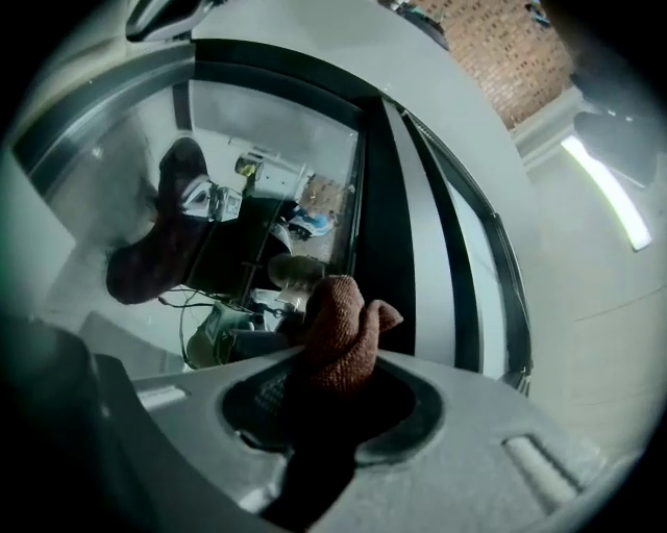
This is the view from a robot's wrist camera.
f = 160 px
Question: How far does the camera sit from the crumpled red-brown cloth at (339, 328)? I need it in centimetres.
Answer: Estimated at 8.1 cm.

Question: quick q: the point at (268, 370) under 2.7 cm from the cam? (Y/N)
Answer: N

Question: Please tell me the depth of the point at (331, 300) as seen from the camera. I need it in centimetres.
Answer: About 9.1 cm.

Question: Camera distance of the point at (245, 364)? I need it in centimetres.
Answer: Looks like 6.7 cm.

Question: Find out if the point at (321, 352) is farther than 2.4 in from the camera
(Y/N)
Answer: Y

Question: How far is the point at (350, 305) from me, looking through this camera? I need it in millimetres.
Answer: 90 mm or so.

